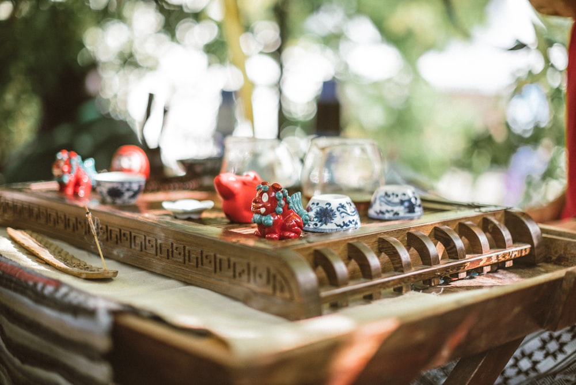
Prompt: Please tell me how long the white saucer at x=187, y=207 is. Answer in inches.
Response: 2.5in

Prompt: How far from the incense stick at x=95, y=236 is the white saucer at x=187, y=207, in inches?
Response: 4.7in

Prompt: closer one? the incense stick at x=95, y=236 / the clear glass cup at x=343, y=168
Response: the incense stick

